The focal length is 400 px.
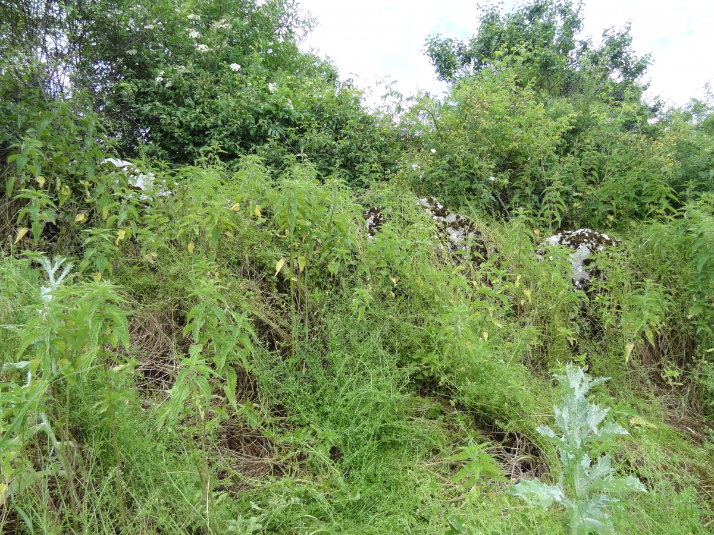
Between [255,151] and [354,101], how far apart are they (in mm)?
1759

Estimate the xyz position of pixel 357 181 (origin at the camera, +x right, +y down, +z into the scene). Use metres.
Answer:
(0.01, -1.13, 5.24)

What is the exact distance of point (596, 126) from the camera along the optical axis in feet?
18.0

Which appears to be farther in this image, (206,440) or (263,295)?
(263,295)

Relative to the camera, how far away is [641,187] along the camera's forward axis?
175 inches

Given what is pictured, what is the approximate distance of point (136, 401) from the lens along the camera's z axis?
204cm

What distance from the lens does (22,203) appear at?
314cm

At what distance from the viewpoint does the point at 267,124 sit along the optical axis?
5.22 m

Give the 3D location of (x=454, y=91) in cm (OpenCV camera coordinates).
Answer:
(126, -228, 517)

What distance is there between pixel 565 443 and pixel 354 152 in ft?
14.8

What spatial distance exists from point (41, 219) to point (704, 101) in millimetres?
13257

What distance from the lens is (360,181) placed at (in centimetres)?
524

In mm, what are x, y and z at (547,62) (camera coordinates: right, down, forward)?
(5067, -5446, 10594)

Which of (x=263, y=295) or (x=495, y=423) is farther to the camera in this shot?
(x=263, y=295)

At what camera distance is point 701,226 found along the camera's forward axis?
10.2 feet

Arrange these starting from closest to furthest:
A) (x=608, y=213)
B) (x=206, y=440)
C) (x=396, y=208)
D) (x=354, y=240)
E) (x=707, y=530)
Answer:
(x=707, y=530)
(x=206, y=440)
(x=354, y=240)
(x=396, y=208)
(x=608, y=213)

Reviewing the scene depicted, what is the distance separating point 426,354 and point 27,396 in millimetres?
2100

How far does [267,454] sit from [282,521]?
1.75ft

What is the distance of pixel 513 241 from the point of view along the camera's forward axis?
3.42 metres

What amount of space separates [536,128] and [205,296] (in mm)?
4579

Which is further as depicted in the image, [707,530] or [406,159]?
[406,159]

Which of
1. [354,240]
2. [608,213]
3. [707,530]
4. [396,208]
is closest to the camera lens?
[707,530]

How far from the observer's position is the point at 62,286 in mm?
1544
